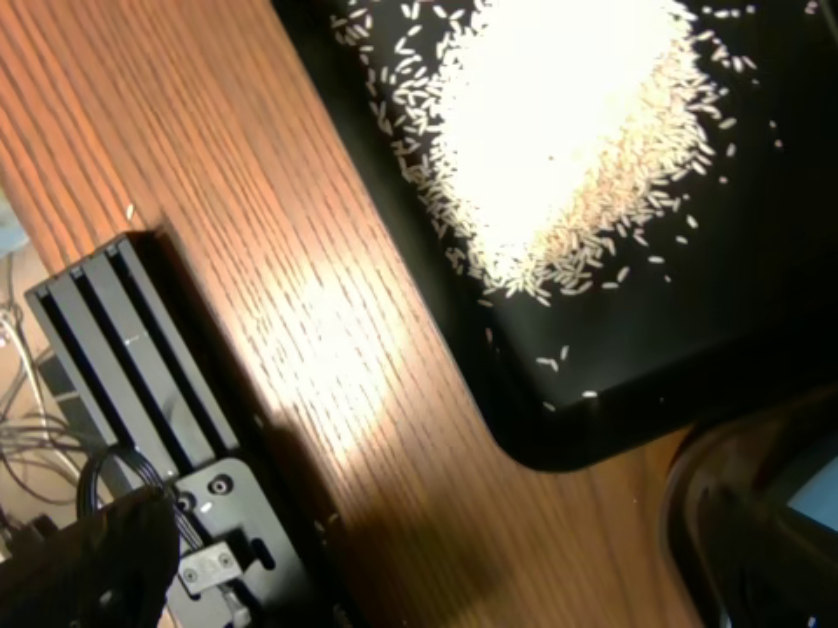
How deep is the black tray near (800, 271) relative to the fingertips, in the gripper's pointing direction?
about 5.2 in
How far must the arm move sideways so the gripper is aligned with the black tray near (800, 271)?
5.6 in to the right
